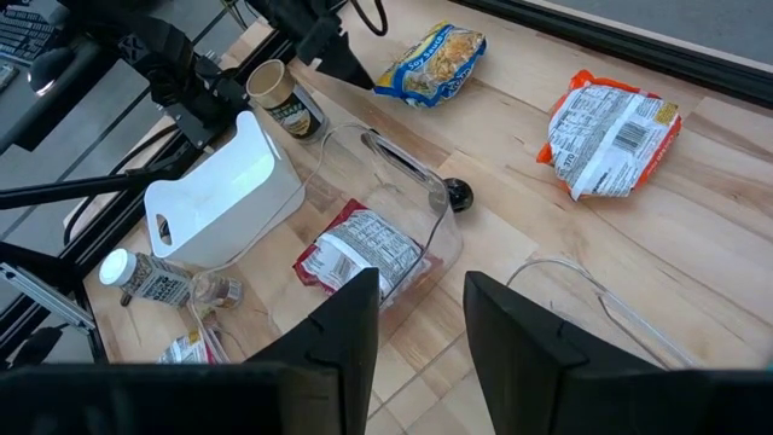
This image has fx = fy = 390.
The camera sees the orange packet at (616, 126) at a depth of 36.8 cm.
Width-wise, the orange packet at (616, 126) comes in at 11.0 cm.
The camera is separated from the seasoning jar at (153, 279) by 49.1 cm.
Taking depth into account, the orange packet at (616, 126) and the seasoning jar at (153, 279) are 55.1 cm apart.
